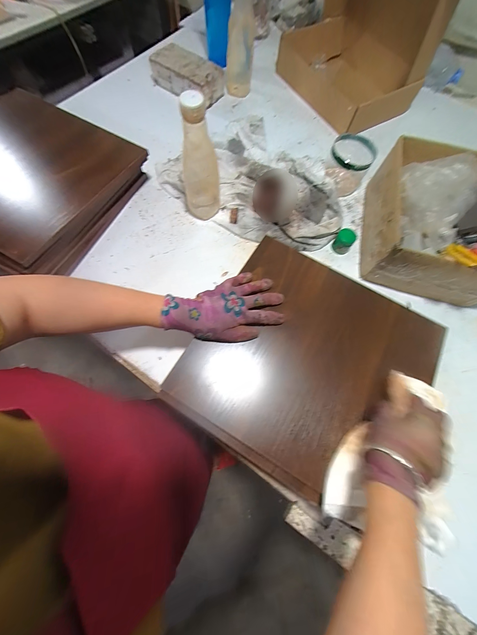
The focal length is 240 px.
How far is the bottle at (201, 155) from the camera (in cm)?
47.3
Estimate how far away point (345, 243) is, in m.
0.523
